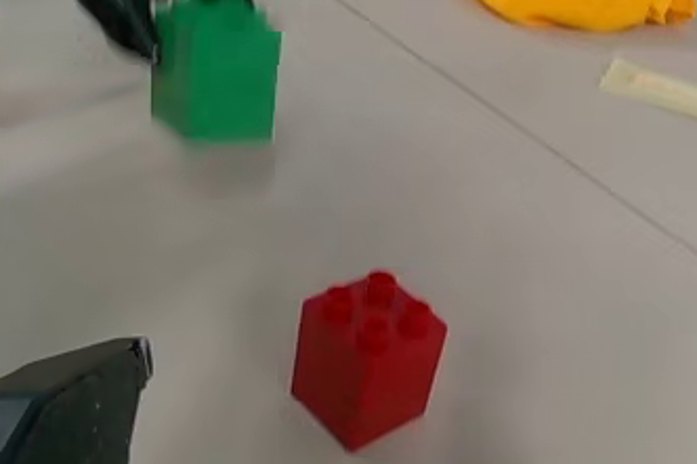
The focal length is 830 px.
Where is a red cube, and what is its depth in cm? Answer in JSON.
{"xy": [364, 355], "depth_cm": 23.0}
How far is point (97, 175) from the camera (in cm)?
34.1
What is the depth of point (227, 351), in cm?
27.2
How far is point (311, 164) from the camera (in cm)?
38.1
